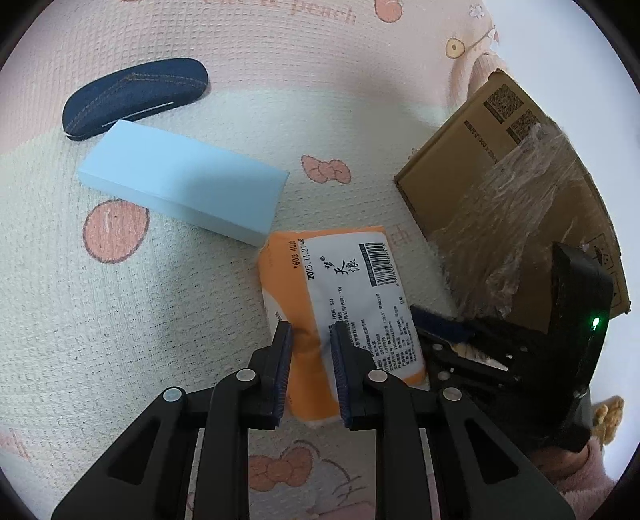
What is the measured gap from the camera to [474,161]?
0.627ft

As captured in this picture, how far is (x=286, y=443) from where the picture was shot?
0.14 m

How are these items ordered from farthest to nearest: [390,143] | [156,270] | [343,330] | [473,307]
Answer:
[390,143], [473,307], [156,270], [343,330]

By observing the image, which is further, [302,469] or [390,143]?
[390,143]

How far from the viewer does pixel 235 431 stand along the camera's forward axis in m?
0.05

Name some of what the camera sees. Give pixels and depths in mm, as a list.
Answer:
- brown cardboard box (480,160): 185 mm
- orange tissue pack (340,288): 141 mm
- light blue block (184,180): 140 mm
- navy denim case (136,96): 149 mm

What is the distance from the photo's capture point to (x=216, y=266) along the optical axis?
165 mm

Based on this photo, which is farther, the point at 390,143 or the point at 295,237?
the point at 390,143

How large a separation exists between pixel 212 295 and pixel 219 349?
37mm

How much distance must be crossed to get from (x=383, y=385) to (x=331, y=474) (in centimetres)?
13.3

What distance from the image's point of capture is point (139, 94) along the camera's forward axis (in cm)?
15.0

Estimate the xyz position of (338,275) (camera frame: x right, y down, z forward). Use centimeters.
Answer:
(1.3, 0.7, 14.3)

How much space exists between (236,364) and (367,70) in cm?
42.2

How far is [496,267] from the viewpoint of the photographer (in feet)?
0.64

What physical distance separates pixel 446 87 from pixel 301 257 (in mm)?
533

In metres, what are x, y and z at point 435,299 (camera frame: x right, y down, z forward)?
(0.130, 0.040, 0.245)

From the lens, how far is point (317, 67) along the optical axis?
26.0cm

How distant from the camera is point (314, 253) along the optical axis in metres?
0.14
